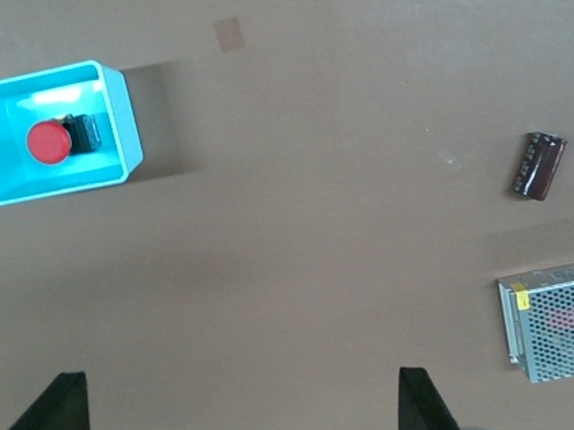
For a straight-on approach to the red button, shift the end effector 19.0 centimetres to the left and 7.7 centimetres up.
